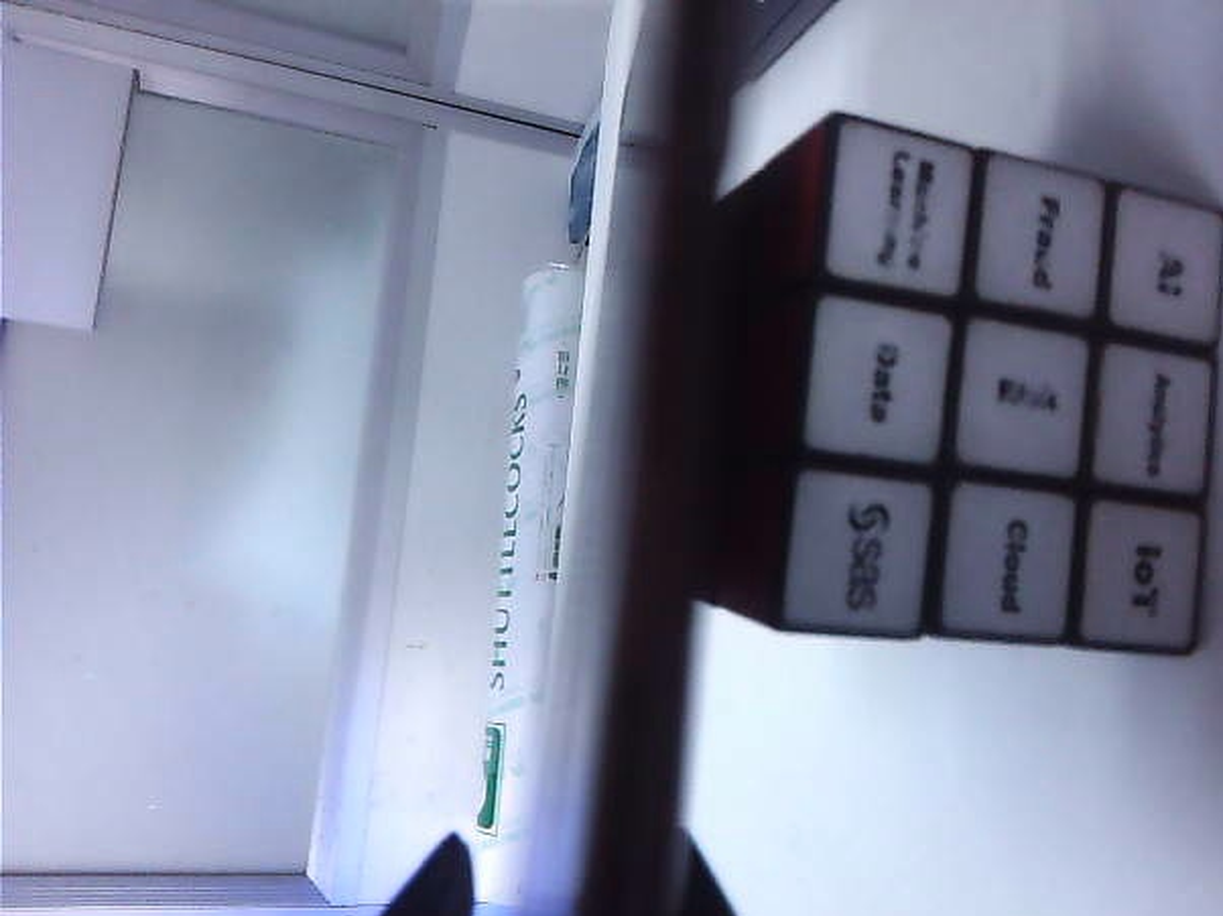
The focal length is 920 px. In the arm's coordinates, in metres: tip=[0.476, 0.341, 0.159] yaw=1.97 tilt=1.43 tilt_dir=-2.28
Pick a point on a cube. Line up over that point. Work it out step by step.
Cube: at (1144, 549)
Spot straight below the gripper: (1184, 892)
Offset right in the picture ~ 0.021 m, ignoring height (the point only appears left of the landing spot because of the viewpoint)
Offset up in the picture ~ 0.036 m
Picture right, in the arm's axes = (cos(yaw), sin(yaw)) = (cos(1.97), sin(1.97)) = (-0.389, 0.921)
Picture up, in the arm's axes = (-sin(yaw), cos(yaw)) = (-0.921, -0.389)
Move = offset right * picture right + offset up * picture up = 0.021 * (-0.389, 0.921) + 0.036 * (-0.921, -0.389) = (-0.041, 0.005) m
New position = tip + move = (0.476, 0.341) + (-0.041, 0.005) = (0.435, 0.346) m
Length of the move = sqrt((-0.041)**2 + 0.005**2) = 0.041 m
Already lined up (within 0.02 m)? 0.041 >= 0.02, so no
